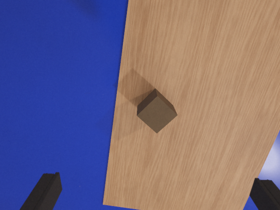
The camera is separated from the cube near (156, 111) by 19.5 centimeters.
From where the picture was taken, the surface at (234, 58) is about 20.5 centimeters away.
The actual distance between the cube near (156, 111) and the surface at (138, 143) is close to 6.5 centimeters.
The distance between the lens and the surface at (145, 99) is 21.6 centimeters.
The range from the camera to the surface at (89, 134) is 24.0 centimeters.
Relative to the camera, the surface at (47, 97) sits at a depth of 22.4 centimeters.
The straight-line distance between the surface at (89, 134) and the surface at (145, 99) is 8.4 centimeters.
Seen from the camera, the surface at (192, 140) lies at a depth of 24.0 centimeters.
